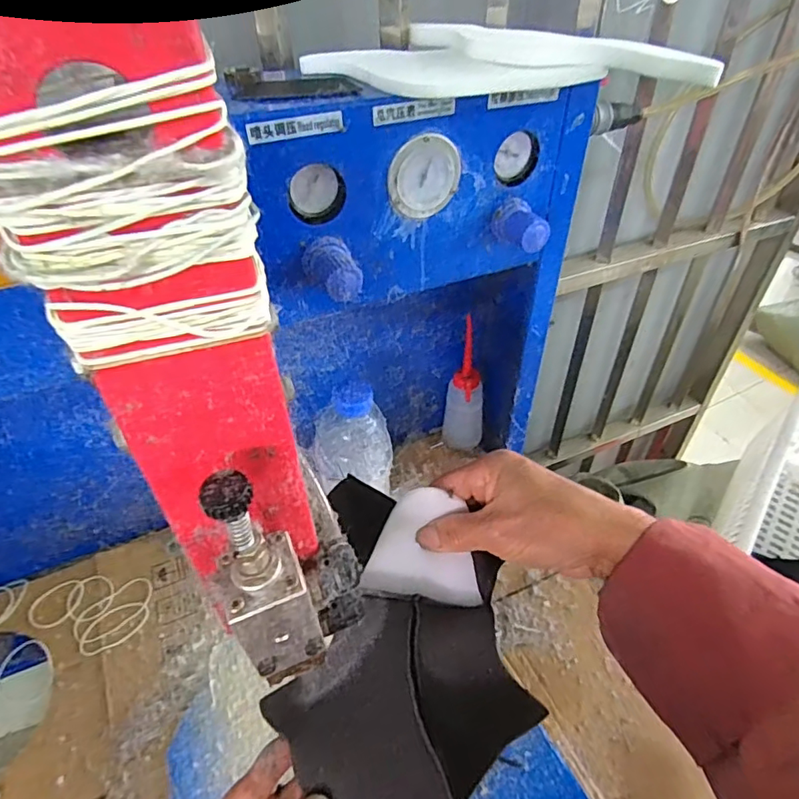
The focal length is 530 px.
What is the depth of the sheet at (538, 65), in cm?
37.7
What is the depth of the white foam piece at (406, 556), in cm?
35.2
